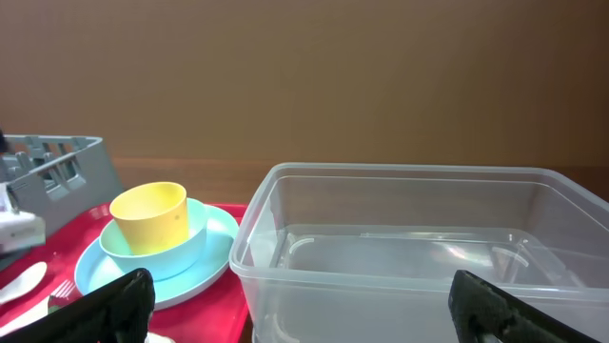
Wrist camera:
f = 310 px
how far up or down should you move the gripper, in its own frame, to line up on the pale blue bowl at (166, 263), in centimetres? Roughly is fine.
Down by 15 centimetres
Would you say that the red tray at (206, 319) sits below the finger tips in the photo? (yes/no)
Yes
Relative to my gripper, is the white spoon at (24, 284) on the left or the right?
Left
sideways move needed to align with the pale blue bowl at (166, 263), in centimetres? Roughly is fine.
Left by 14 centimetres
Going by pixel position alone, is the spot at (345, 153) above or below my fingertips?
Above
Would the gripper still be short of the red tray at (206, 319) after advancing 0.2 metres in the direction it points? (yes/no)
No
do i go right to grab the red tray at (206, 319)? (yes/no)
No
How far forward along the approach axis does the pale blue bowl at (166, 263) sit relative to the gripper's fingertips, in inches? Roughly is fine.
Approx. 7 inches
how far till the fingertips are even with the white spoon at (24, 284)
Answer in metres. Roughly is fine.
Approx. 0.18 metres
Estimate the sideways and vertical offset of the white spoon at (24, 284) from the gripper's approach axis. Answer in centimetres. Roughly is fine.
Left by 31 centimetres and down by 19 centimetres
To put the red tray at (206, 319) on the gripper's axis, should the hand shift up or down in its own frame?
Down
